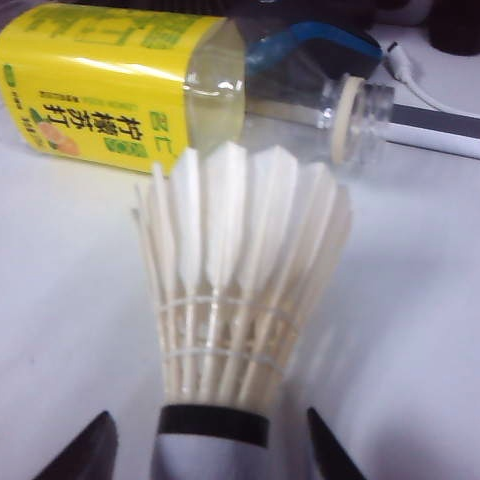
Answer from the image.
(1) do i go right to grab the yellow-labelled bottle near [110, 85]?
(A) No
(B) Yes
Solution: (A) No
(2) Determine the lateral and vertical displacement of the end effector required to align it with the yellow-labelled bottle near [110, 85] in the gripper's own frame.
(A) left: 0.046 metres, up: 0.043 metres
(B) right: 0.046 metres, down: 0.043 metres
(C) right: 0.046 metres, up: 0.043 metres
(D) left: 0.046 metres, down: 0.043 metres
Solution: (A) left: 0.046 metres, up: 0.043 metres
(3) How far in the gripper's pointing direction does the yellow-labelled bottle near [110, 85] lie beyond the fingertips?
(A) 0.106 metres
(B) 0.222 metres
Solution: (A) 0.106 metres
